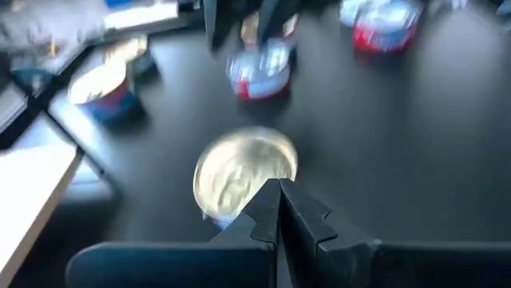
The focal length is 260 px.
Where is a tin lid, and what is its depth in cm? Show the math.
Pixel: (93, 86)
Endpoints: (68, 97), (125, 68)
Apparent span = √((125 - 68)² + (97 - 68)²) = 64 px
True span ≈ 8.7 cm
Depth = focal length × true span / apparent span = 260 × 8.7 / 64 = 35.3 cm
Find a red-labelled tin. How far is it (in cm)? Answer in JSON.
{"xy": [386, 22], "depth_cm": 39.1}
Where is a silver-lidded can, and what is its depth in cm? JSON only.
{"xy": [251, 157], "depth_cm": 22.1}
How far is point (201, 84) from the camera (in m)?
0.402
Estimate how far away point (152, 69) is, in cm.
46.8
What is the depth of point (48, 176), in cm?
25.3
